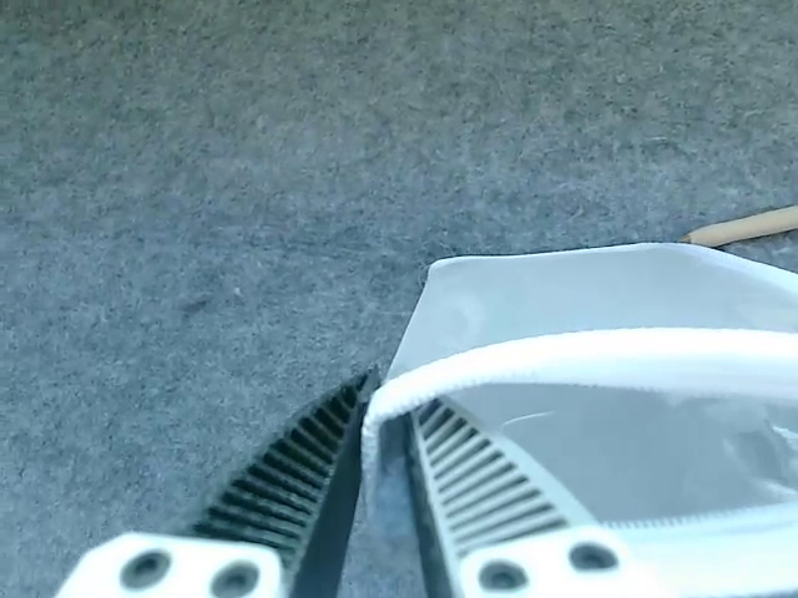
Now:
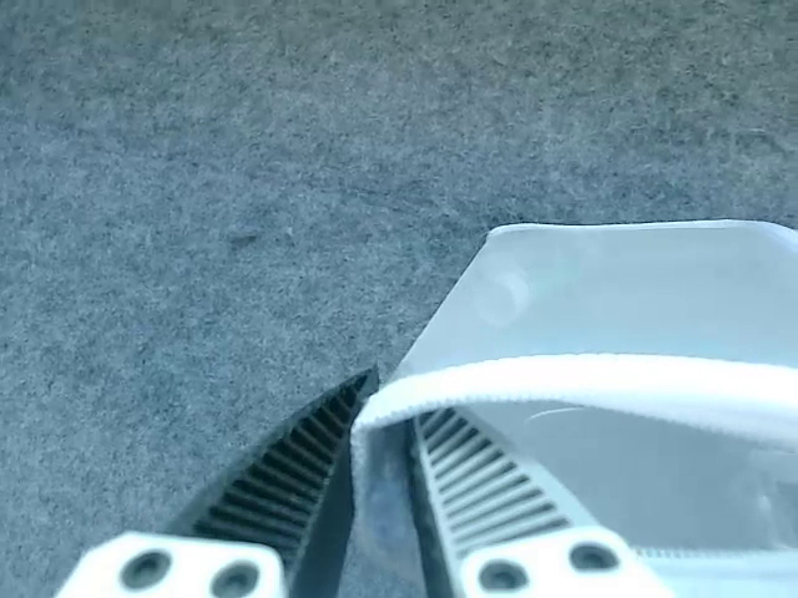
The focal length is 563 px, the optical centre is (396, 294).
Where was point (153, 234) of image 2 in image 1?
[107, 312]
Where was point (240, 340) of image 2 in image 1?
[201, 403]
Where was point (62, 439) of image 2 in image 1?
[38, 524]
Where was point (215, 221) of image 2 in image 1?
[165, 291]
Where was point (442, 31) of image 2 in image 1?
[358, 85]
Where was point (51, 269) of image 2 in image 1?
[12, 359]
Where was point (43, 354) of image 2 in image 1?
[11, 443]
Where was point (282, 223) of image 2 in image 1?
[229, 285]
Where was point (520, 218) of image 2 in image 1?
[454, 250]
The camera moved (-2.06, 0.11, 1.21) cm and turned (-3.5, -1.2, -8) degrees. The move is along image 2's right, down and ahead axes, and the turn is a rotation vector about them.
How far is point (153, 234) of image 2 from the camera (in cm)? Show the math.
Match in image 1: (107, 312)
Lens distortion: small
Corrected for the turn = (107, 312) rotated by (3.5, 1.2, 8) degrees = (124, 238)
Parallax in x = 124 − 153 = -29 px
Pixels from centre = 124 − 396 = -272 px
Depth = (focal length × move right − pixels from centre × move ahead) ÷ parallax = (563 × (-2.06) − (-272) × 1.21) ÷ (-29) = (-1159.78 − (-329.12)) ÷ (-29) = -830.66 ÷ (-29) = 28.6 cm
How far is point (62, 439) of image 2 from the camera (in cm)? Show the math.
Match in image 1: (38, 524)
Lens distortion: small
Corrected for the turn = (38, 524) rotated by (3.5, 1.2, 8) degrees = (36, 433)
Parallax in x = 36 − 62 = -26 px
Pixels from centre = 36 − 396 = -360 px
Depth = (focal length × move right − pixels from centre × move ahead) ÷ parallax = (563 × (-2.06) − (-360) × 1.21) ÷ (-26) = (-1159.78 − (-435.6)) ÷ (-26) = -724.18 ÷ (-26) = 27.9 cm
